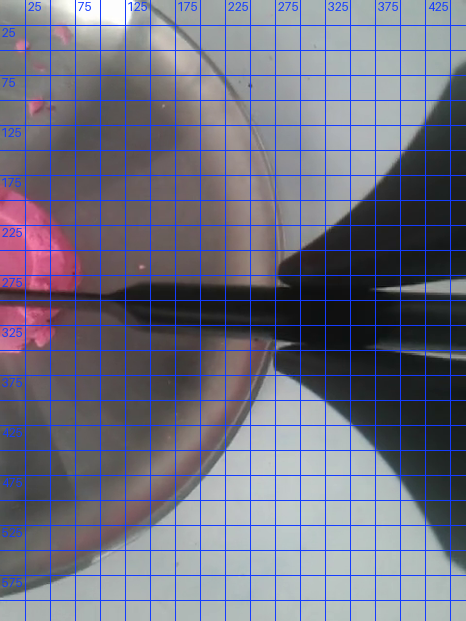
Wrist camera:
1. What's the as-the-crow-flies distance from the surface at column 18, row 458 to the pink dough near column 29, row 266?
7.7 centimetres.
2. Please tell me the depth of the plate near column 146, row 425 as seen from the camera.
19.6 centimetres.
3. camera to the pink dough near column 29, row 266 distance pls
19.0 centimetres.
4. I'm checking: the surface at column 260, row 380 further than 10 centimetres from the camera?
Yes.
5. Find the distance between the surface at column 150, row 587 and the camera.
20.3 centimetres.
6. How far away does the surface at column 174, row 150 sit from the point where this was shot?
20.9 centimetres.
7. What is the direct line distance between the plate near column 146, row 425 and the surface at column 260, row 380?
5.0 centimetres.
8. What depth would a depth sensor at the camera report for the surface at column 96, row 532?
18.8 centimetres.
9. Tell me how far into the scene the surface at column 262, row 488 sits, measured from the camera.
20.8 centimetres.
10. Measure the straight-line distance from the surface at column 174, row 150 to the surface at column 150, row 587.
18.6 centimetres.
